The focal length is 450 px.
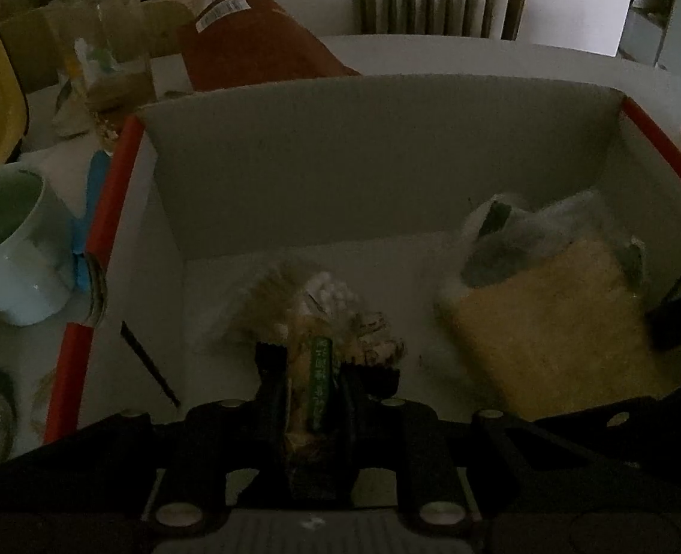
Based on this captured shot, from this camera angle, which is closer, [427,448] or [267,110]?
[427,448]

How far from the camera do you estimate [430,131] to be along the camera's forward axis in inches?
8.70

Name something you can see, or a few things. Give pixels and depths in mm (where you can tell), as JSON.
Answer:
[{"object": "white cardboard box", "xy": [376, 145], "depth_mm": 223}, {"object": "red-brown bag", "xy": [256, 43], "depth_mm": 346}, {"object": "clear snack bag", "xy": [316, 307]}]

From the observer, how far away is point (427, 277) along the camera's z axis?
10.07 inches

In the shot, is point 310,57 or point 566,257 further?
point 310,57

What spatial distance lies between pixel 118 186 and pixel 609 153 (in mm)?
267

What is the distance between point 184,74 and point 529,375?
42.9 centimetres

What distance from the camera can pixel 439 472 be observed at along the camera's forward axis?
7.3 cm

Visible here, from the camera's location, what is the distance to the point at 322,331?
182mm

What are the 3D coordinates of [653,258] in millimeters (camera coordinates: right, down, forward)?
(176, -10, 207)

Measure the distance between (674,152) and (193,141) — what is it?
0.813ft

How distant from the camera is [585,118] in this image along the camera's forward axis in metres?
0.219

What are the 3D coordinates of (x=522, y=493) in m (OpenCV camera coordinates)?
(0.030, 0.035, 0.063)

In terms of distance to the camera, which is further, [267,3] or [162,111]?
[267,3]

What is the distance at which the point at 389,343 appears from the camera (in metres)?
0.199

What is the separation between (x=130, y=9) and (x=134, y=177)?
0.186 metres

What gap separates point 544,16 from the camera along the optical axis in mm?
1084

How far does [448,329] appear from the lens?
22.9 centimetres
